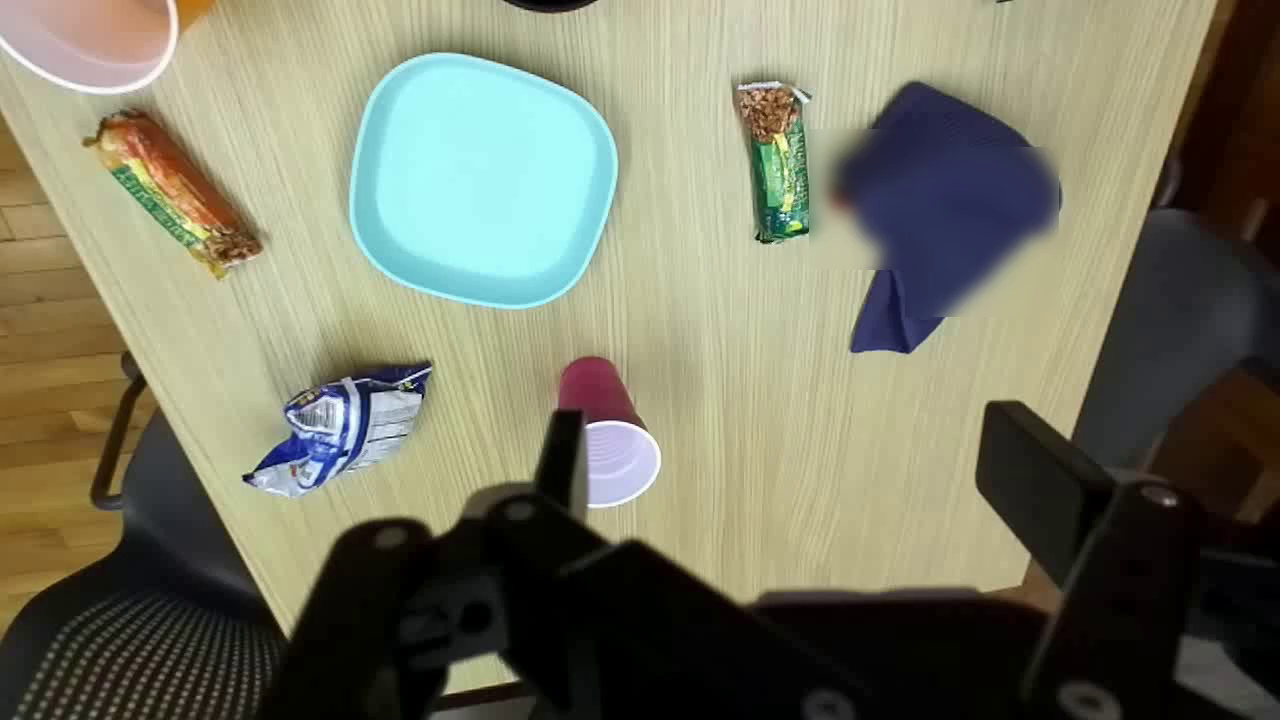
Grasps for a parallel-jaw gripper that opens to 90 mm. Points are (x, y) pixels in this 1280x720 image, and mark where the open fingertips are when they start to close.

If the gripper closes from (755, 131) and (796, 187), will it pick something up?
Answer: No

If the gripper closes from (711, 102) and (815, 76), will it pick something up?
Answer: No

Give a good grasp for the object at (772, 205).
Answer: [[739, 170], [813, 149]]

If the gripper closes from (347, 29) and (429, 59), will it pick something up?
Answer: No

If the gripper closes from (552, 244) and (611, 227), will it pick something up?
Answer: No

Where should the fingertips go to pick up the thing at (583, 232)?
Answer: [[569, 209], [610, 222]]

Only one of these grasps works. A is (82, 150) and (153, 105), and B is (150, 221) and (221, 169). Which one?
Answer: B

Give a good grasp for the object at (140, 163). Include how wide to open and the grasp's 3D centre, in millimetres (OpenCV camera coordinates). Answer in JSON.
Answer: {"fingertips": [[144, 227], [230, 165]], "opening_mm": 83, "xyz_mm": [-334, -113, 531]}

